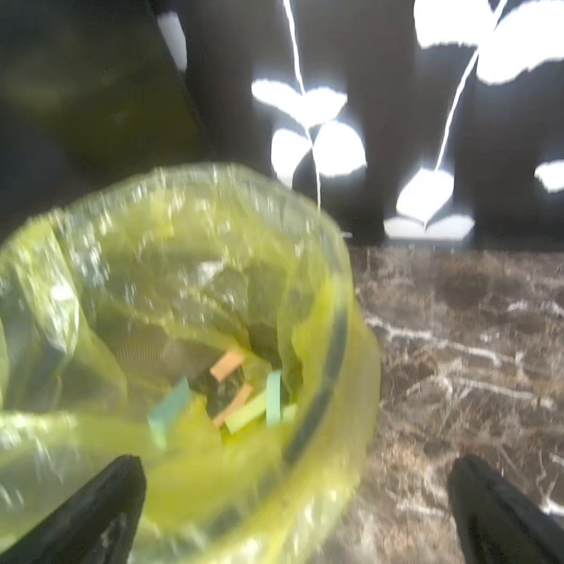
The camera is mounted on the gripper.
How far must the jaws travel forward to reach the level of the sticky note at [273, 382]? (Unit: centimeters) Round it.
22 cm.
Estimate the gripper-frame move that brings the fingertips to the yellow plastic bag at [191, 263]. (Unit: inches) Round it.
4 in to the left, then 1 in down, then 9 in forward.
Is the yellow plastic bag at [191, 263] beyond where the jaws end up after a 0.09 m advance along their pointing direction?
Yep.
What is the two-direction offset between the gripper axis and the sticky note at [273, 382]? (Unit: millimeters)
24 mm to the left, then 169 mm down.
